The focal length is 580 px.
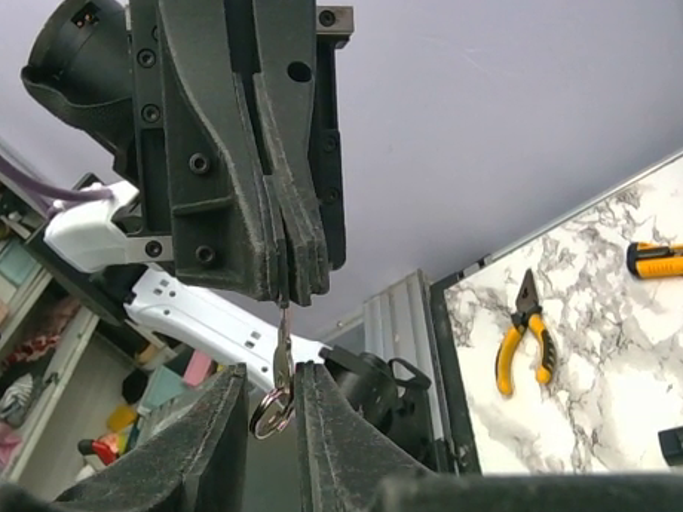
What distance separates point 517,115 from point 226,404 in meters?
0.638

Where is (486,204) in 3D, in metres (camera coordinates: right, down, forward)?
(0.179, -0.063, 0.746)

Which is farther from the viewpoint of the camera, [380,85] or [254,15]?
[380,85]

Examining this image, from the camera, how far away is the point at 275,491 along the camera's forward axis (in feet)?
2.172

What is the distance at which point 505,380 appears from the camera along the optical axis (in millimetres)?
567

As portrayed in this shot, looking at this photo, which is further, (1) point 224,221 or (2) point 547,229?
(2) point 547,229

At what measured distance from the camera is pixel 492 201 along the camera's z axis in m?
0.743

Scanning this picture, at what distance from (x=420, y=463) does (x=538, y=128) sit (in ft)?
2.193

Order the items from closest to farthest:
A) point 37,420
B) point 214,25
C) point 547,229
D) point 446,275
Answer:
point 214,25
point 547,229
point 446,275
point 37,420

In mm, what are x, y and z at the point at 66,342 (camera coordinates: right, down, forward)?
(-1236, 385, 2504)

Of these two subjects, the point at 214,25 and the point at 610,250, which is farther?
the point at 610,250

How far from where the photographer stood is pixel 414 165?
72.0 centimetres

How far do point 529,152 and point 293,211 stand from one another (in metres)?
0.626

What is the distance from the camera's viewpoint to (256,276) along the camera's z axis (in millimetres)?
127

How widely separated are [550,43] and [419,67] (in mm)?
135

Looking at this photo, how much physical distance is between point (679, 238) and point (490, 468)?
28.0cm

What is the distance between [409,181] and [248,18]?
1.826 ft

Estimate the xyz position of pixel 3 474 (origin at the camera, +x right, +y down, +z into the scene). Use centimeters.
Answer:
(-117.1, 75.5, 187.6)

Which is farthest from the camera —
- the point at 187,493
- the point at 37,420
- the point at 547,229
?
the point at 37,420

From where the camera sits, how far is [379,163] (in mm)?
720

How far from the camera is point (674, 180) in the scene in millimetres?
627

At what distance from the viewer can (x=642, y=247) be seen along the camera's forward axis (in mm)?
567

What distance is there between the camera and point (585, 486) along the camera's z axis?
0.033 meters
